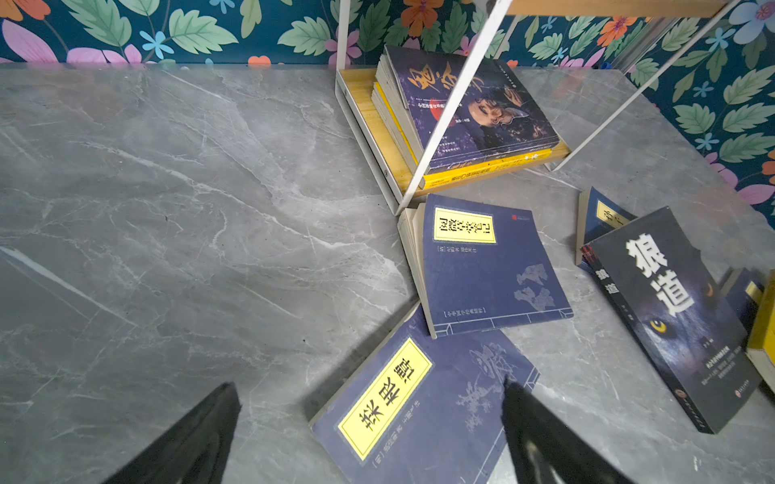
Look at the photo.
In reality, the yellow label at x=367, y=420 is 3.1 cm wide.
The estimated depth of the dark book at x=655, y=279 from the camera is 33.1 cm.
Measured from the camera, the cover at x=491, y=279 is 28.9 cm away.
As far as I can tell, the yellow label at x=367, y=420 is 21.1 cm from the camera.
